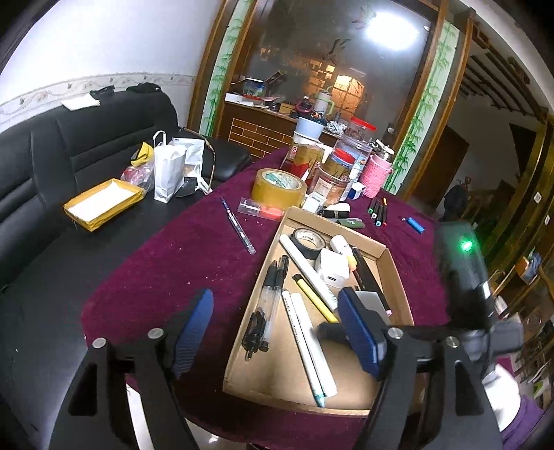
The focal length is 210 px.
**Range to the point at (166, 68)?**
105.0 centimeters

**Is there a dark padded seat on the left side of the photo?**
Yes, there is a dark padded seat on the left.

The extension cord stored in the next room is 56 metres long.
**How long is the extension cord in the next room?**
56 metres

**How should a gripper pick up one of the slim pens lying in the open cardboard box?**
Close the jaws gently across the middle of its barrel, keeping clear of the items beside it.

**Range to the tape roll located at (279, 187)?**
39.1 centimeters

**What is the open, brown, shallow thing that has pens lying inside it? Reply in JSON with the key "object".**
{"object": "cardboard box"}

